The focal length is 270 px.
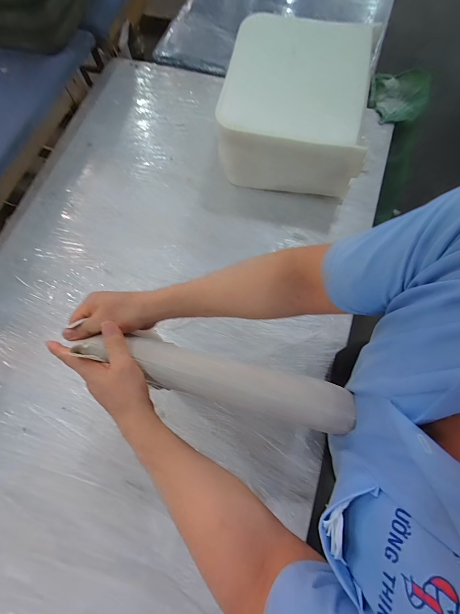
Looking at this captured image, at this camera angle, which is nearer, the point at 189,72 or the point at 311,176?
the point at 311,176

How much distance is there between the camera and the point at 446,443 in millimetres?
199

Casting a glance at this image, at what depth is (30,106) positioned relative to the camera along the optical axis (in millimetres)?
1010

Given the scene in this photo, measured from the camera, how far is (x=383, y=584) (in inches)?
7.09

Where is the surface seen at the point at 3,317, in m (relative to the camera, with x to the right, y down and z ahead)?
(-0.708, 0.033, 0.848)

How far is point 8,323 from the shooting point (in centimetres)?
84.0

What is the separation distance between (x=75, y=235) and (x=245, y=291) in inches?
31.26

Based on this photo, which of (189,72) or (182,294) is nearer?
(182,294)

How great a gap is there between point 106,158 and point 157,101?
12.72 inches

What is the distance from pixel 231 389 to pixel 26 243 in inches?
37.17

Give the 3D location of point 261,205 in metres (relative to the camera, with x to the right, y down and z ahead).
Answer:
(0.105, -0.344, 0.920)

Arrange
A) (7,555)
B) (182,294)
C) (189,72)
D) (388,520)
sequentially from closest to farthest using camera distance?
(388,520) < (182,294) < (7,555) < (189,72)

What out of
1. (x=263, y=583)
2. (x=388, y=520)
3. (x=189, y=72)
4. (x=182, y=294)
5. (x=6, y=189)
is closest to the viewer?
(x=388, y=520)

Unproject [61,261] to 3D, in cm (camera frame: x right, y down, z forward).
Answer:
(-54.8, -14.7, 88.1)

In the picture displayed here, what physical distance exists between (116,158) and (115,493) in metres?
1.109

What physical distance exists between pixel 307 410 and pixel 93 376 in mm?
280

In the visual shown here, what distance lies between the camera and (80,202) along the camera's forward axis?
964mm

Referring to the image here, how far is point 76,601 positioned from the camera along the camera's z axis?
2.068 feet

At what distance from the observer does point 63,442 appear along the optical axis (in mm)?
742

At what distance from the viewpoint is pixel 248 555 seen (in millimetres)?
272

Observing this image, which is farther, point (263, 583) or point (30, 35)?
point (30, 35)

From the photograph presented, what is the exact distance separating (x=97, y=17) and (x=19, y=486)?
1611mm

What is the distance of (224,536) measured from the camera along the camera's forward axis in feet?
0.916
